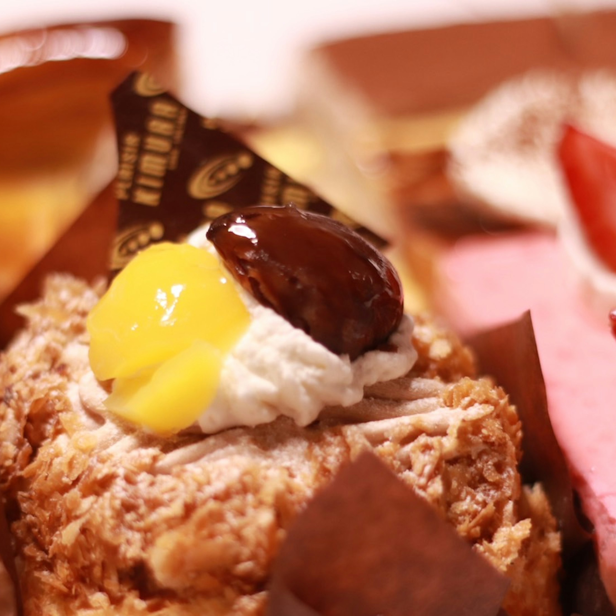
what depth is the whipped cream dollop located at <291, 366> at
7 inches
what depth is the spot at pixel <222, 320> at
7 inches
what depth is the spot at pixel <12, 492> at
8 inches
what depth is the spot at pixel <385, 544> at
7 inches
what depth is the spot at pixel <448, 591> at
7 inches
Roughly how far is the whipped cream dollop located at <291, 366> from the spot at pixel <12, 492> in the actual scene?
2 inches
